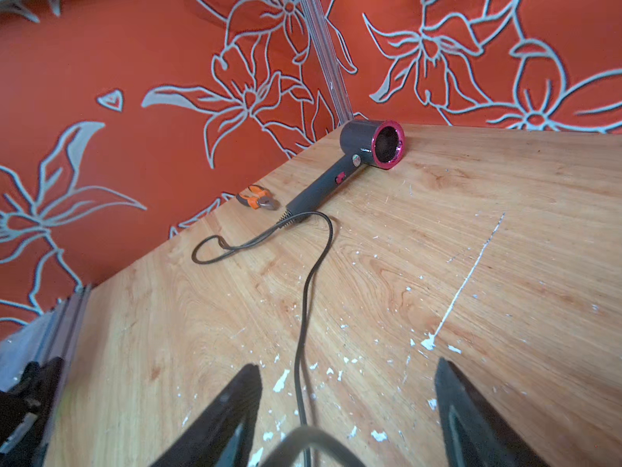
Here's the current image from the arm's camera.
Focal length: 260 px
The lateral move that lines the hand up with the dark hair dryer @ [371, 140] is 33 millimetres right.
On the wrist cam picture, the dark hair dryer @ [371, 140] is away from where the fingers aim, vertically, by 14 millimetres up.
Moving straight along its axis, the tool tip reaches the level of the dark hair dryer @ [371, 140] after 392 millimetres.
